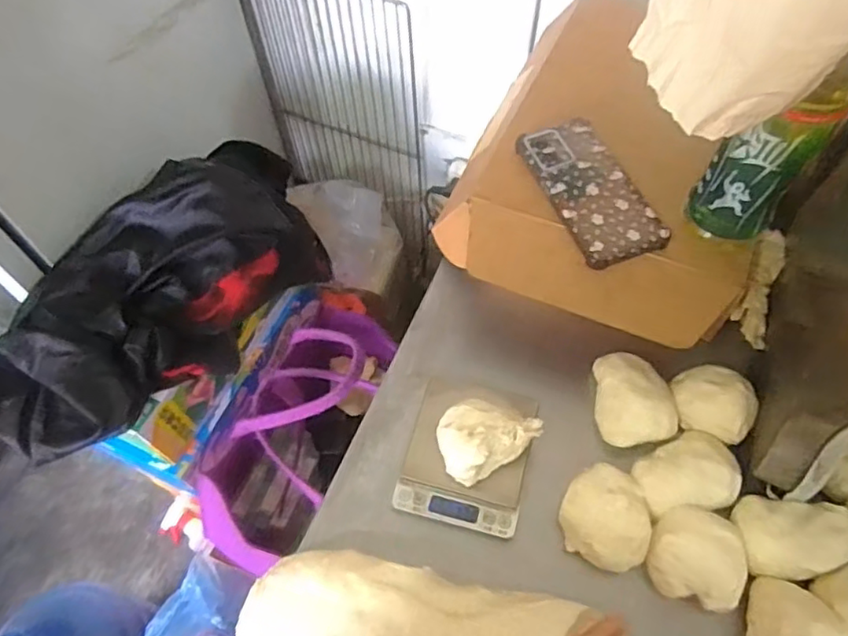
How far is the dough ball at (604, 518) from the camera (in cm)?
49.7
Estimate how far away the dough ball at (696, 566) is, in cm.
47.6
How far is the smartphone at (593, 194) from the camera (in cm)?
57.7
